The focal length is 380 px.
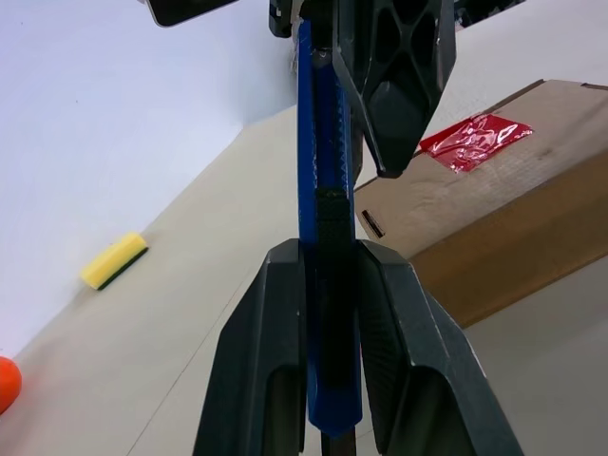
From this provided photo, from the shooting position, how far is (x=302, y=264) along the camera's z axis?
0.080 meters

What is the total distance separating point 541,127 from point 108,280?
59.4 cm

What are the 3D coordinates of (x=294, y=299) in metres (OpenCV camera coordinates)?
(-0.002, 0.012, 0.067)

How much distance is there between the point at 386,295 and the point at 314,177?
0.037 metres

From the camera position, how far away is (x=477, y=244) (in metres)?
0.169

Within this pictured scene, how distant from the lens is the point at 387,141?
0.094 metres

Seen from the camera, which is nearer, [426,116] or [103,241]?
[426,116]

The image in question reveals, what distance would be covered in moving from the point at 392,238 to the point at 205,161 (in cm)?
68.6

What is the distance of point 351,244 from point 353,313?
0.63 inches

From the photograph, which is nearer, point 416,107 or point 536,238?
point 416,107

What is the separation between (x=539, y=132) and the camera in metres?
0.199

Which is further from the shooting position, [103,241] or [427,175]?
[103,241]

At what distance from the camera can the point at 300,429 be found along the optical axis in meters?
0.064

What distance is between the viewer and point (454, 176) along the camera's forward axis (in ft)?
0.672

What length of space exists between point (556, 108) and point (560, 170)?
0.224ft

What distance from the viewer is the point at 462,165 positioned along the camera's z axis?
8.26 inches

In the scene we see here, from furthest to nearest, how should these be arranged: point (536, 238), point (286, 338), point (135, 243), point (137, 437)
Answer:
point (135, 243), point (137, 437), point (536, 238), point (286, 338)

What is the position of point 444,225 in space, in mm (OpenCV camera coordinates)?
(66, -2, 176)

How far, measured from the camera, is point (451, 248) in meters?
0.170

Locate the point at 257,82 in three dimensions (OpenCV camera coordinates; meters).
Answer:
(-0.110, -0.353, 0.897)

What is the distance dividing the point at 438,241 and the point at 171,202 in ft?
2.148

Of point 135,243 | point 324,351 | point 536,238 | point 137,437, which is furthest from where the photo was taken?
point 135,243

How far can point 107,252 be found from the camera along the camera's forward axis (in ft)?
1.944
